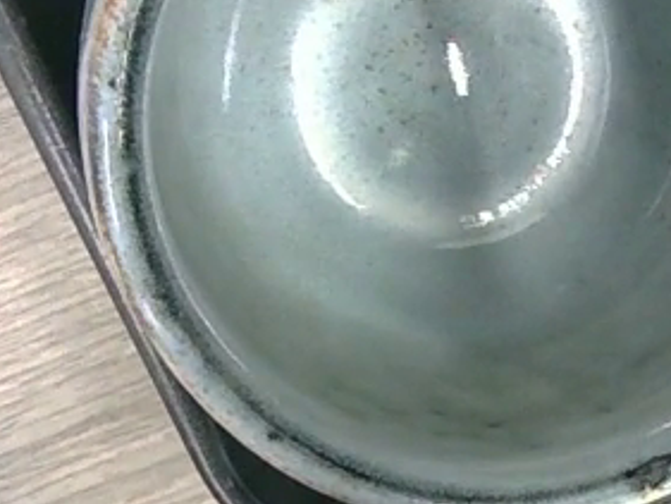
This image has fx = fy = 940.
how much behind the surface at (280,271) is the surface at (46,478)
(in inches) Digits only.
2.6
When you look at this photo, can you tell me which of the two, the surface at (323,91) or the surface at (134,39), is positioned farther away from the camera that took it?
surface at (323,91)
Does the surface at (316,185) fall at a range of less than 8 in from the camera?
Yes.
What's the depth to the surface at (37,230)? (in inches) Digits only.
7.1
What distance separates the surface at (478,120) from the camera? (in inches) Digits only.
5.5
